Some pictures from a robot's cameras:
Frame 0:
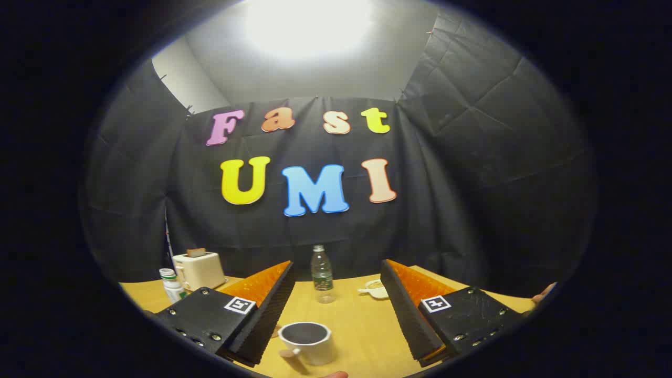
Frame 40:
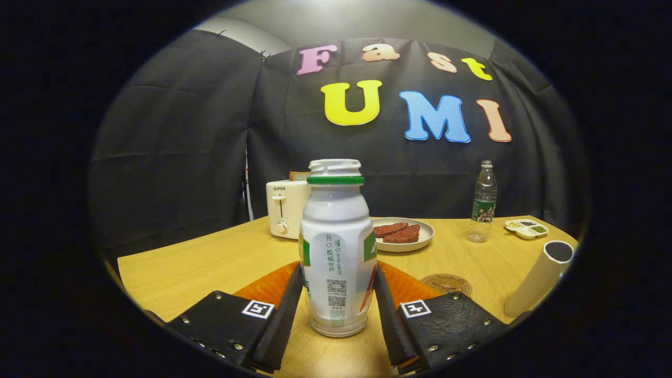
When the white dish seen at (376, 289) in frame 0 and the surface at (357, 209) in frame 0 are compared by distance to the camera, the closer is the white dish seen at (376, 289) in frame 0.
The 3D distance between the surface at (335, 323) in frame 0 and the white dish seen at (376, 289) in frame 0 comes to 7.4 inches.
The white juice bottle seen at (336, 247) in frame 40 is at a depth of 3.7 inches.
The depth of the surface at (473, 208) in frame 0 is 24.7 inches.
